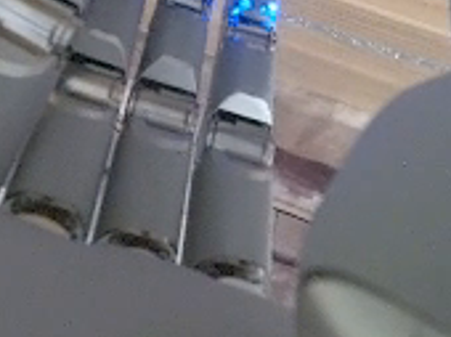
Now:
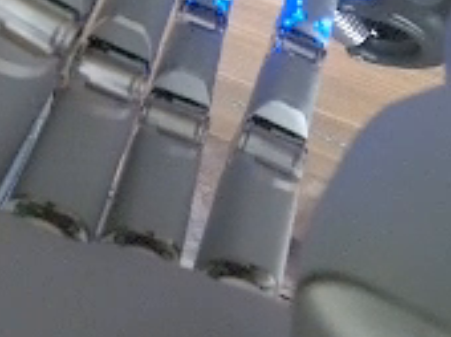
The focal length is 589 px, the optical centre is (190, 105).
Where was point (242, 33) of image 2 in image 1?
out of view
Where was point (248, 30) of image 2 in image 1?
out of view
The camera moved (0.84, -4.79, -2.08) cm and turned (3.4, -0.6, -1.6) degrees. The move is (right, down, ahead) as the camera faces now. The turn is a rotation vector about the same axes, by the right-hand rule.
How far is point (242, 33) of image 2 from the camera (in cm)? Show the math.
Same point in image 1: out of view, so can't triangulate
Depth: about 33.7 cm
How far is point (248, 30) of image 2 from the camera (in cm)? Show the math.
Same point in image 1: out of view, so can't triangulate
Depth: about 32.9 cm
